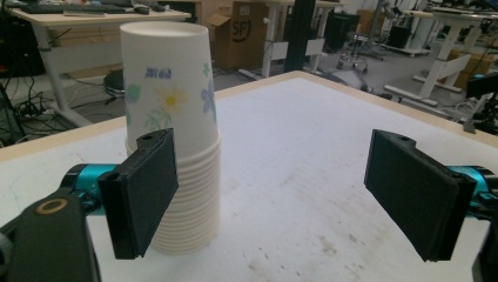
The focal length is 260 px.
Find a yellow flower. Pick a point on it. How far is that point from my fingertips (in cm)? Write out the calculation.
Where the fingertips would meet: at (270, 157), depth: about 11.4 cm
Yellow flower: at (173, 96), depth: about 15.4 cm
Forward = object depth - fingertip depth = 15.4 - 11.4 = 4.0 cm
Right of the fingertips: about -5.5 cm
Down from the fingertips: about -3.4 cm
Total distance = sqrt(forward^2 + right^2 + down^2) = sqrt(4.0^2 + (-5.5)^2 + (-3.4)^2) = 7.6 cm
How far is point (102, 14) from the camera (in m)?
1.24
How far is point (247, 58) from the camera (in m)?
2.69
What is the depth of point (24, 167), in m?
0.30
